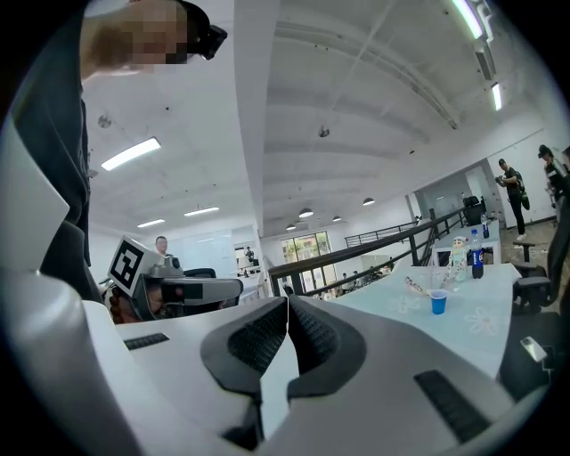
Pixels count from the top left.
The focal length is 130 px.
i need the depth for the spot at (223,126)
(A) 2.26 metres
(B) 4.59 metres
(C) 9.31 metres
(D) 1.11 metres
(A) 2.26 metres
Camera distance of the spot at (211,178)?
(A) 3.86 metres
(B) 2.40 metres
(C) 10.00 metres
(D) 6.21 metres
(A) 3.86 metres
What distance is there between the spot at (268,209) and the spot at (174,139)?
(A) 4.27 metres
(B) 13.53 metres
(C) 7.60 metres
(D) 2.40 metres
(A) 4.27 metres
Pick the nearer of the spot at (248,115) and the spot at (268,209).
(A) the spot at (248,115)
(B) the spot at (268,209)
(A) the spot at (248,115)
